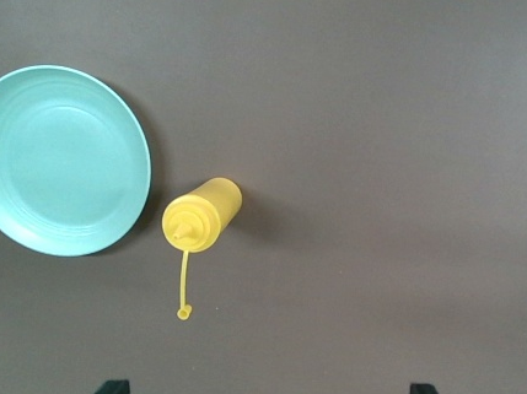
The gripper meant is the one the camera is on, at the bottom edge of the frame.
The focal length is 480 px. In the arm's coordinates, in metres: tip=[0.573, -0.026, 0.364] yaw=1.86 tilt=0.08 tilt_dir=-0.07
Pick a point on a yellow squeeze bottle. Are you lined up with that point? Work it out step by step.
Yellow squeeze bottle: pixel (197, 217)
Going straight down, the gripper lands at: (301, 212)
Offset right in the picture: about -0.077 m
Offset up in the picture: about 0.023 m
Picture right, in the arm's axes = (cos(yaw), sin(yaw)) = (cos(1.86), sin(1.86)) = (-0.285, 0.958)
Picture up, in the arm's axes = (-sin(yaw), cos(yaw)) = (-0.958, -0.285)
Move = offset right * picture right + offset up * picture up = -0.077 * (-0.285, 0.958) + 0.023 * (-0.958, -0.285) = (0.000, -0.080) m
Goal = tip + move = (0.573, -0.026) + (0.000, -0.080) = (0.573, -0.106) m
Distance to move = sqrt(0.000^2 + (-0.080)^2) = 0.080 m
Lined up (within 0.02 m)? 0.080 >= 0.02, so no
